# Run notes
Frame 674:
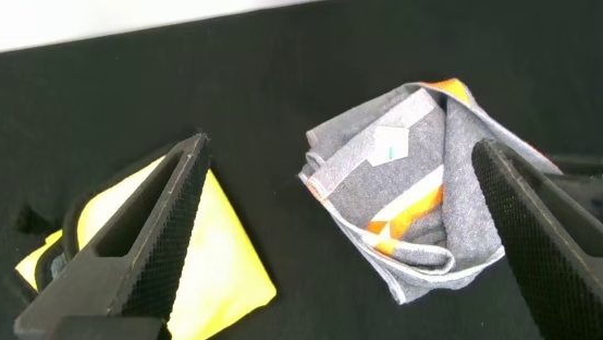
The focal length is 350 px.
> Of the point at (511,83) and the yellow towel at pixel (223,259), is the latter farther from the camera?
No
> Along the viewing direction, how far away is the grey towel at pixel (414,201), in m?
Roughly 0.326m
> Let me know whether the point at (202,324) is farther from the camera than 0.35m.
No
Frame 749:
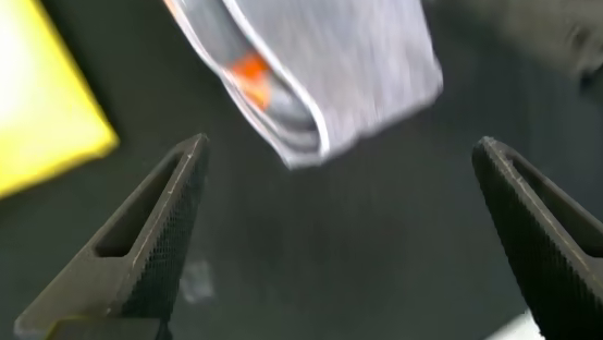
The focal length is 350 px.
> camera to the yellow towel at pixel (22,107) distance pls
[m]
Roughly 0.166m
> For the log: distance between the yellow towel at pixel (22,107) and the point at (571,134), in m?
Roughly 0.532m
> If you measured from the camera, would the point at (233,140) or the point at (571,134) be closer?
The point at (233,140)
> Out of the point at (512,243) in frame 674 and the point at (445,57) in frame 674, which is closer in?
The point at (512,243) in frame 674
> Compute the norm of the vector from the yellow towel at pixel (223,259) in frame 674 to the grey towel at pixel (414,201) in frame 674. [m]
Roughly 0.178m
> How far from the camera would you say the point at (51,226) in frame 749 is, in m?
Roughly 0.211m
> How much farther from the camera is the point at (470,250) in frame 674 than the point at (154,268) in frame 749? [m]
0.221m
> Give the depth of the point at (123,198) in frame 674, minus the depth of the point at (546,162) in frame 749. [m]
-0.117m
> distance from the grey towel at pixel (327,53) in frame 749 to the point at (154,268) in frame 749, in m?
Roughly 0.186m
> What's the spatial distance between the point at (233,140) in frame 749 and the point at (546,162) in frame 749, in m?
Roughly 0.369m
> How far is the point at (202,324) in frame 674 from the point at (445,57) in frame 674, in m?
Roughly 0.388m
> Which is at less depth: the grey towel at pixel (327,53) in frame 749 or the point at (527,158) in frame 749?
The grey towel at pixel (327,53) in frame 749
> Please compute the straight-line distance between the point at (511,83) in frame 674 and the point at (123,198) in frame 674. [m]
Roughly 0.444m
